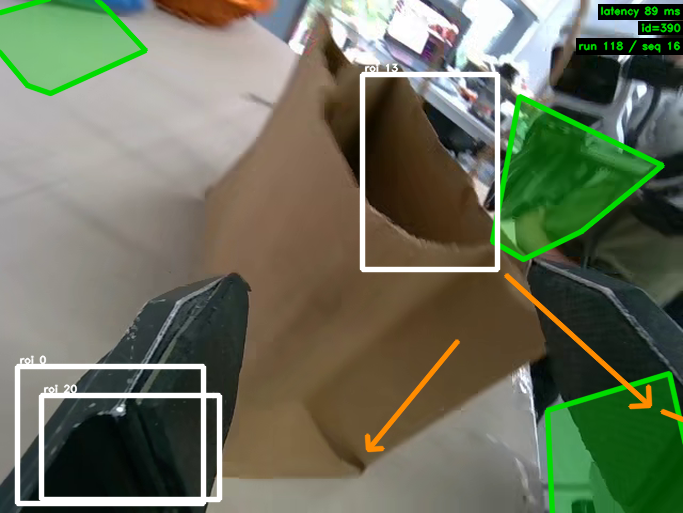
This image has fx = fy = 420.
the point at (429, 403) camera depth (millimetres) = 178
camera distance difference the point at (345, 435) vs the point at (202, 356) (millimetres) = 140
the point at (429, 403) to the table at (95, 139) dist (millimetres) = 307
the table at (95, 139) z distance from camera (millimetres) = 319
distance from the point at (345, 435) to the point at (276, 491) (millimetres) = 41
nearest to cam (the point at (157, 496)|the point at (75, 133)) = point at (157, 496)
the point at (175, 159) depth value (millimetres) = 352
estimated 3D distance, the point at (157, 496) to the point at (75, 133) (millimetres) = 331
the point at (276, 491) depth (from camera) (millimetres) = 199
